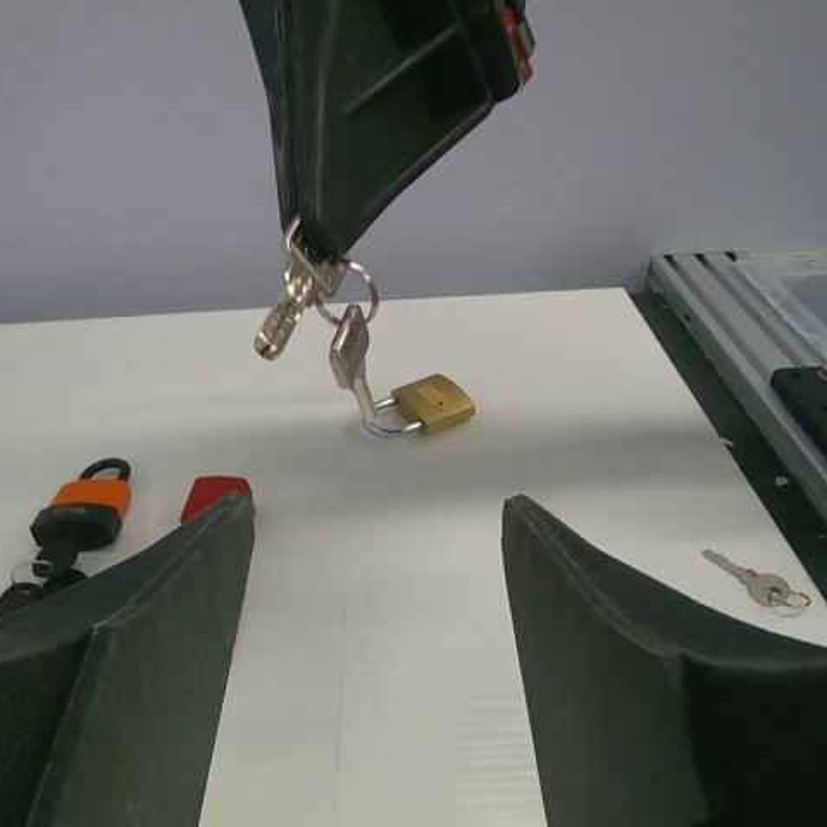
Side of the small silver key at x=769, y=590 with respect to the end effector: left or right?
Right

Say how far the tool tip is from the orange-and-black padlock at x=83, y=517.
28.2 cm

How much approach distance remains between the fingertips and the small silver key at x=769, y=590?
6.7 cm

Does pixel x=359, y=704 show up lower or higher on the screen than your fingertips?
Lower

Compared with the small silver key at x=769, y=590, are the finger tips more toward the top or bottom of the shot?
Top

